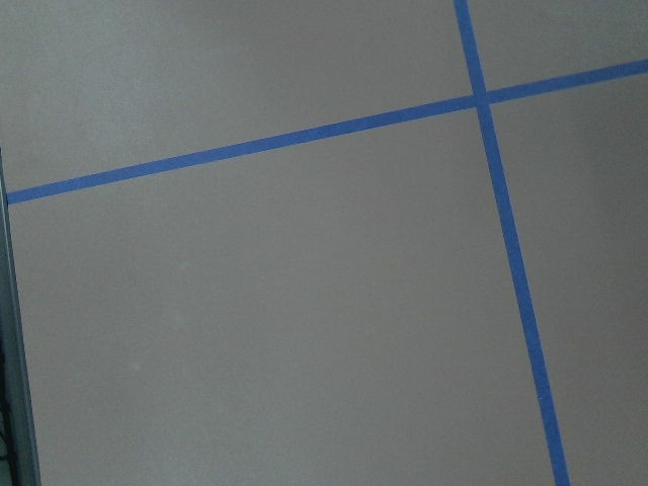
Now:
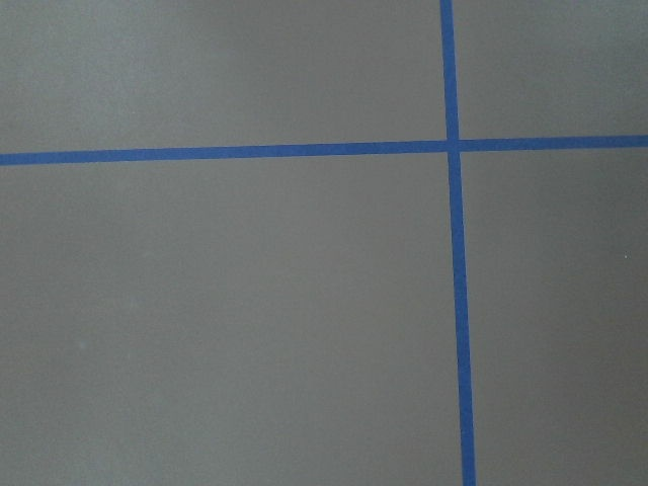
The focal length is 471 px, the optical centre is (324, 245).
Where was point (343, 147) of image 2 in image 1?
[365, 121]
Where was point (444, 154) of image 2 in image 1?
[473, 110]
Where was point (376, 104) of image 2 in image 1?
[392, 71]
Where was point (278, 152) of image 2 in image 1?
[299, 138]
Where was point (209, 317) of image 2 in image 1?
[257, 318]
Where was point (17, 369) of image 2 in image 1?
[78, 398]
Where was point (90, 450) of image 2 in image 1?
[162, 468]
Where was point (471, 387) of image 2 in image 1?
[540, 349]
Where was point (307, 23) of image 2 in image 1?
[306, 0]
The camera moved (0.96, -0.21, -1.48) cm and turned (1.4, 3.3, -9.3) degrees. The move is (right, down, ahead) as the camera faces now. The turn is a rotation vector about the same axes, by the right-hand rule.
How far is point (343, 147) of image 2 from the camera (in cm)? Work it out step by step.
Match in image 1: (365, 121)
Lens distortion: small
Corrected for the turn = (365, 121) rotated by (-1.4, -3.3, 9.3) degrees = (356, 140)
Disparity in x = 356 - 343 = 13 px
Pixels from centre = 356 - 324 = 32 px
Depth = (focal length × move right - pixels from centre × move ahead) / disparity = (471 × 0.96 - 32 × (-1.48)) / 13 = (452.16 - (-47.36)) / 13 = 499.52 / 13 = 38.4 cm
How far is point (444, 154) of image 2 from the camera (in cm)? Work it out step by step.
Match in image 1: (473, 110)
Lens distortion: small
Corrected for the turn = (473, 110) rotated by (-1.4, -3.3, 9.3) degrees = (461, 148)
Disparity in x = 461 - 444 = 17 px
Pixels from centre = 461 - 324 = 137 px
Depth = (focal length × move right - pixels from centre × move ahead) / disparity = (471 × 0.96 - 137 × (-1.48)) / 17 = (452.16 - (-202.76)) / 17 = 654.92 / 17 = 38.5 cm
